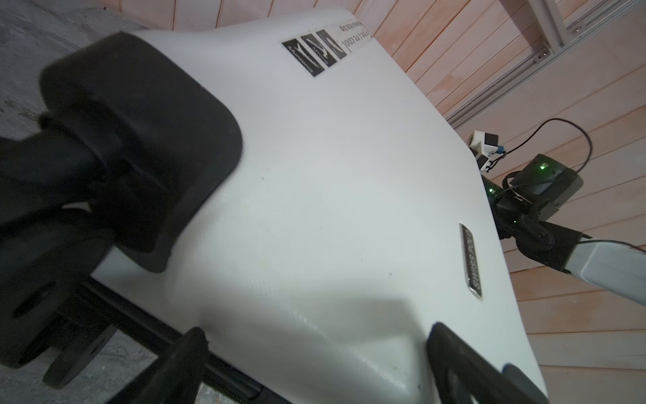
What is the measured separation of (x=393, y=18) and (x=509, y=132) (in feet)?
1.48

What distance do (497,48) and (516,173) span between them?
36.6cm

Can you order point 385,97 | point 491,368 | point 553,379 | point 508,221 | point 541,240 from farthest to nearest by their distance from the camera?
point 553,379 → point 508,221 → point 541,240 → point 385,97 → point 491,368

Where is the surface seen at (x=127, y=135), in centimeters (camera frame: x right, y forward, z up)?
(-5.8, 7.0, 2.1)

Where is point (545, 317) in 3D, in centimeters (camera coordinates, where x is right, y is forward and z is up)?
(55.8, 54.9, -24.6)

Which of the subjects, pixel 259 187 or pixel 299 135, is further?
pixel 299 135

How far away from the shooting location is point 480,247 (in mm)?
193

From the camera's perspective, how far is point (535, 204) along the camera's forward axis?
359mm

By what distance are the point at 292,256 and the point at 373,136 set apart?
0.12 meters

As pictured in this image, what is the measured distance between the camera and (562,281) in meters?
0.53

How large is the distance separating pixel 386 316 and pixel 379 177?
0.264 feet

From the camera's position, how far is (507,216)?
386 mm

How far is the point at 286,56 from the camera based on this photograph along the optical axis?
150mm

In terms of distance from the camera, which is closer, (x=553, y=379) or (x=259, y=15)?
(x=259, y=15)

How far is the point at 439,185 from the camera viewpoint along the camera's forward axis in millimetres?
202

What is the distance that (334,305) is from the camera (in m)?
0.09

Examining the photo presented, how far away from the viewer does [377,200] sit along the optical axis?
0.441ft

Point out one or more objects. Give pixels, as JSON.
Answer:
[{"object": "wheel housing", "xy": [139, 139]}]
